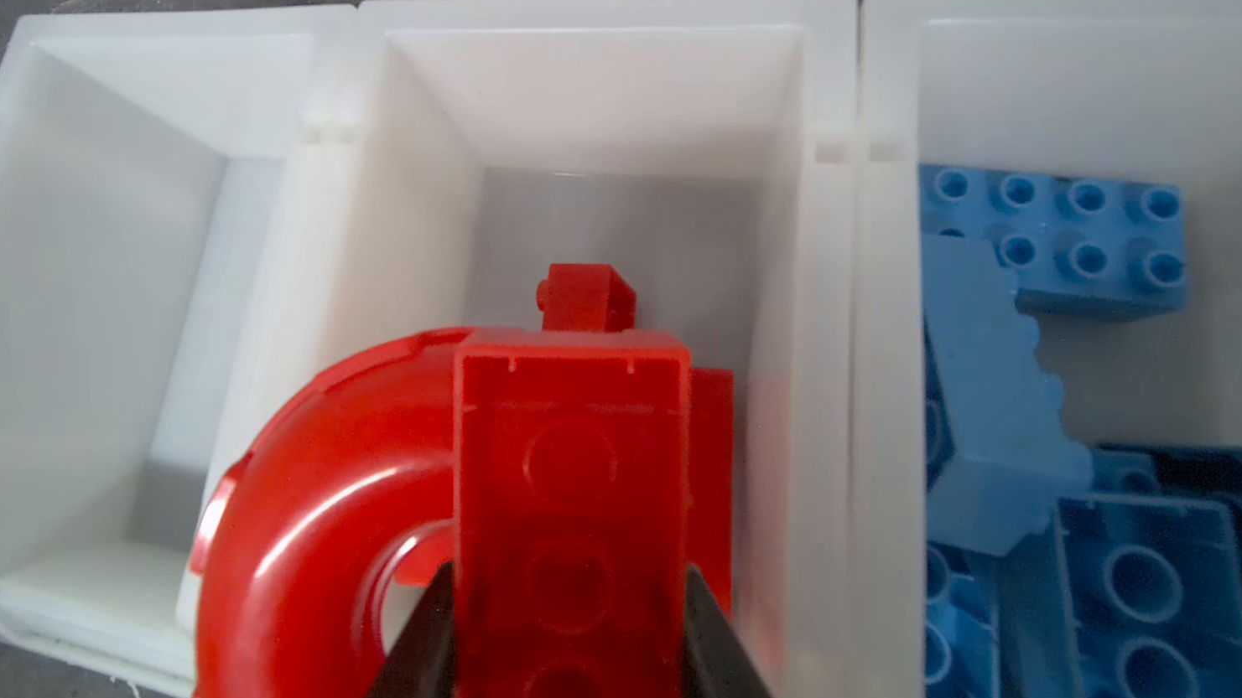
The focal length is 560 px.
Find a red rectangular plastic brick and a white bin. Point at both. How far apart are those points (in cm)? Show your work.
Red rectangular plastic brick: at (605, 668), depth ~ 6.8 cm
White bin: at (23, 483), depth ~ 17.9 cm
Gap in the image plane ~ 17.9 cm
Depth gap = 17.9 - 6.8 = 11.1 cm
Total distance = sqrt(gap in the image plane**2 + depth gap**2) = sqrt(17.9**2 + 11.1**2) = 21.1 cm
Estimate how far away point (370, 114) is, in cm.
14.0
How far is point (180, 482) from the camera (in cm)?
21.1
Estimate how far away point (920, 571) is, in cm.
9.2
